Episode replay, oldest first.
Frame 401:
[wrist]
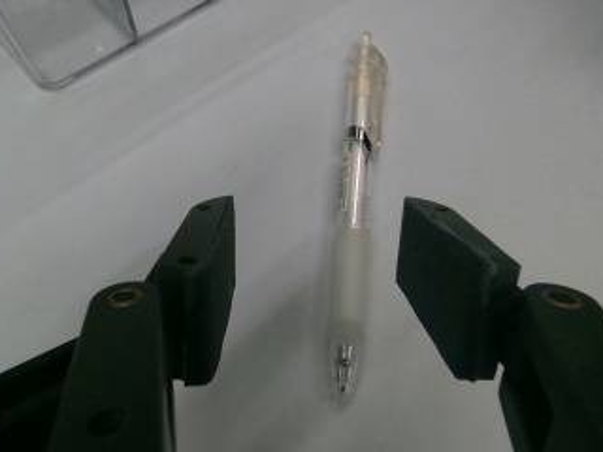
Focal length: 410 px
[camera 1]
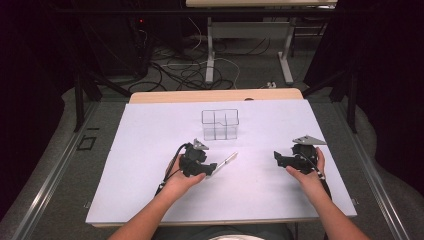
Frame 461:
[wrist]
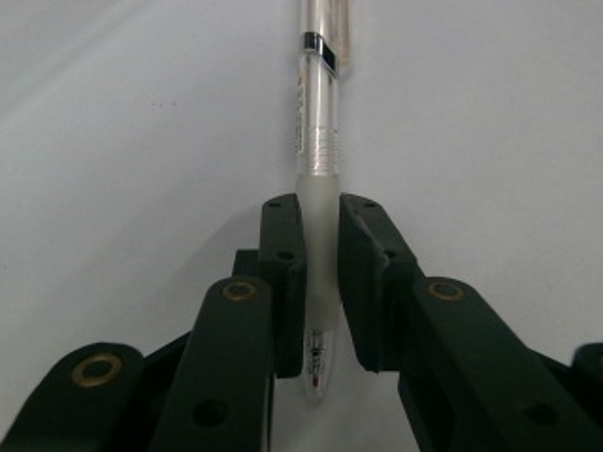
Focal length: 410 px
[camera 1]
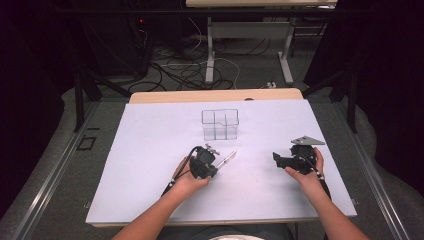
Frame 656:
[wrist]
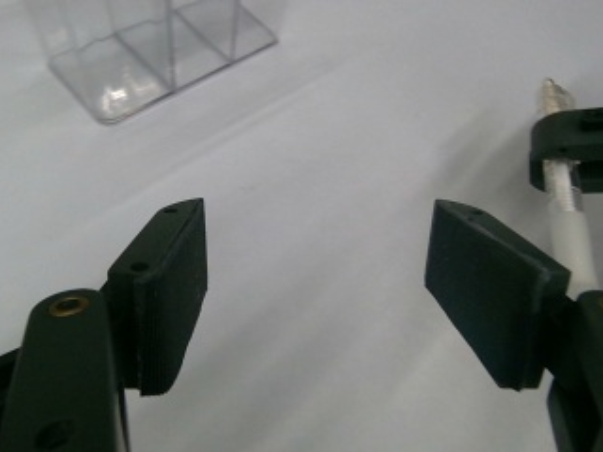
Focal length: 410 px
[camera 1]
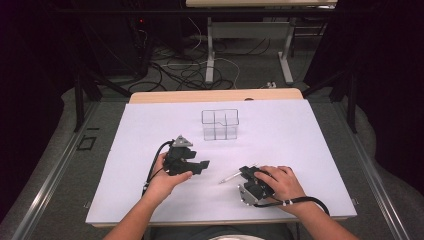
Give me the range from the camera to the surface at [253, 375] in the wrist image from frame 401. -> 5 inches
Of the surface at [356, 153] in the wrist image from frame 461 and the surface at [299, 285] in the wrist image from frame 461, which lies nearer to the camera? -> the surface at [299, 285] in the wrist image from frame 461
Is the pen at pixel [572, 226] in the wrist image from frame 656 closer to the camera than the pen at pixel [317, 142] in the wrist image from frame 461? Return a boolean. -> false
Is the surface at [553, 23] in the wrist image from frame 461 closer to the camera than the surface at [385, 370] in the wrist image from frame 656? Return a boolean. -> true
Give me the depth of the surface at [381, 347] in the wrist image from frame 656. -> 7 inches
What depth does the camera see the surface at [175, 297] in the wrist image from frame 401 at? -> 3 inches
